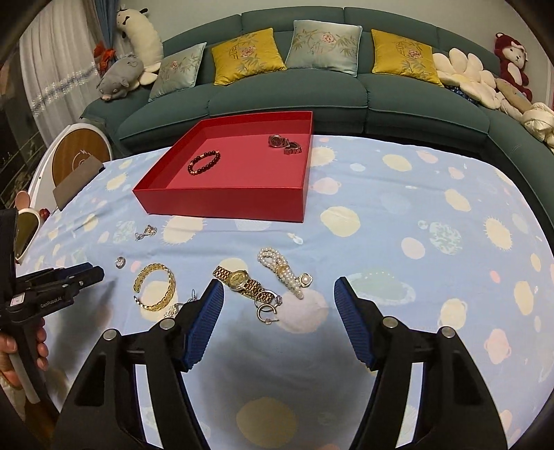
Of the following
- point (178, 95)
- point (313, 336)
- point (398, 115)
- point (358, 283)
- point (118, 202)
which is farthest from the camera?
point (178, 95)

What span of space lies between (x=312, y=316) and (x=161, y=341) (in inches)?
5.28

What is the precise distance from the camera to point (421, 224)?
215 millimetres

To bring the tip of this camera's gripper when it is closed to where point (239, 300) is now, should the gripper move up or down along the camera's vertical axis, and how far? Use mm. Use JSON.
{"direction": "down", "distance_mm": 34}

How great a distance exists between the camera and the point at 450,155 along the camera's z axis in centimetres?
30.5

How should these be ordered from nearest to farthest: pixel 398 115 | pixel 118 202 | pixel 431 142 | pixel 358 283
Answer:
1. pixel 358 283
2. pixel 118 202
3. pixel 398 115
4. pixel 431 142

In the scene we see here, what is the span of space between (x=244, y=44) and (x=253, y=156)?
1137 mm

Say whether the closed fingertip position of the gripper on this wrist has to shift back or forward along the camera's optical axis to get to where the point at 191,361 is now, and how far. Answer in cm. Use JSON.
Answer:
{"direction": "back", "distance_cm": 6.6}

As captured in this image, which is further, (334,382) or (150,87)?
(150,87)

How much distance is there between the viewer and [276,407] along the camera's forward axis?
11.9cm

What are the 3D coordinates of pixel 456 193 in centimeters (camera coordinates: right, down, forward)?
(27.4, -4.8, 23.9)

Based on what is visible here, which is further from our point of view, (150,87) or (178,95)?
(150,87)

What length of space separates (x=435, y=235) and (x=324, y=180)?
16.5cm

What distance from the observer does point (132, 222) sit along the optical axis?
11.24 inches

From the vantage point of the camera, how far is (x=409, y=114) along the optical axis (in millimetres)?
666

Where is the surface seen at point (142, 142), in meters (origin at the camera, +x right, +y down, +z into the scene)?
(-0.798, -0.488, 1.006)

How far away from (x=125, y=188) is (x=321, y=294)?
429 millimetres

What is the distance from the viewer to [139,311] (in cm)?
18.4

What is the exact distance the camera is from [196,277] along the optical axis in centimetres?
20.9

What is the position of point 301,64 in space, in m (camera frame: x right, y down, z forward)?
(0.137, -0.905, 0.954)

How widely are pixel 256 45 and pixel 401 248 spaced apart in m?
1.33

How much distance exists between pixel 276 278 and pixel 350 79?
98.4 cm

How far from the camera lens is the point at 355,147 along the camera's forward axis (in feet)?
1.11

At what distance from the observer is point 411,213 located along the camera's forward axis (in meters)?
0.23

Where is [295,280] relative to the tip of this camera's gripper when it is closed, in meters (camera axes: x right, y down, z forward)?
(0.015, 0.013, 0.058)

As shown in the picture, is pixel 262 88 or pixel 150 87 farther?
pixel 150 87

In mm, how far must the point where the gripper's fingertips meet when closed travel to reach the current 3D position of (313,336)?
69
